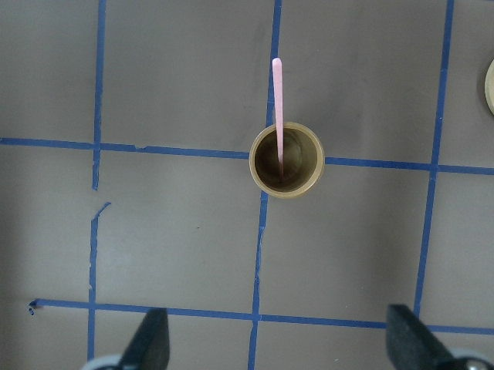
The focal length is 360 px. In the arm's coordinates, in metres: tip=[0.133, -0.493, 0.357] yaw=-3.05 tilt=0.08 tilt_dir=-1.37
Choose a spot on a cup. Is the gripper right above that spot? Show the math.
Cup: pixel (311, 169)
Going straight down, the gripper lands at: (260, 217)
Gap right in the picture ≈ 0.058 m
Gap up in the picture ≈ 0.066 m
Picture right, in the arm's axes = (cos(yaw), sin(yaw)) = (cos(-3.05), sin(-3.05)) = (-0.996, -0.091)
Picture up, in the arm's axes = (-sin(yaw), cos(yaw)) = (0.091, -0.996)
Move = gap right × picture right + gap up × picture up = 0.058 × (-0.996, -0.091) + 0.066 × (0.091, -0.996) = (-0.052, -0.071) m
Goal = tip + move = (0.133, -0.493) + (-0.052, -0.071) = (0.081, -0.564) m
Distance to move = √((-0.052)² + (-0.071)²) = 0.088 m
Lined up (within 0.02 m)? 0.088 ≥ 0.02, so no
